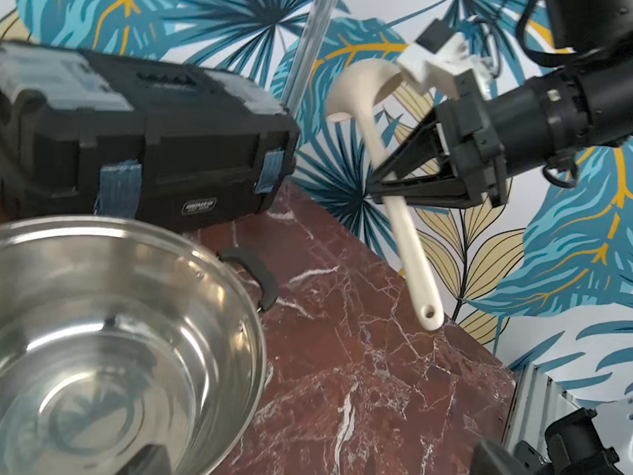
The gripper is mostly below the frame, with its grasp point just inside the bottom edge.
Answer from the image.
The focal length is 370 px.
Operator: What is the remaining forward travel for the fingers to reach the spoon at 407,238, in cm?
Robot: 19.7 cm
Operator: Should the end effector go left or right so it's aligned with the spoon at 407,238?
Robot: right
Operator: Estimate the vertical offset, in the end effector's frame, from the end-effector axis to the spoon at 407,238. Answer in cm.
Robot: 3.7 cm down
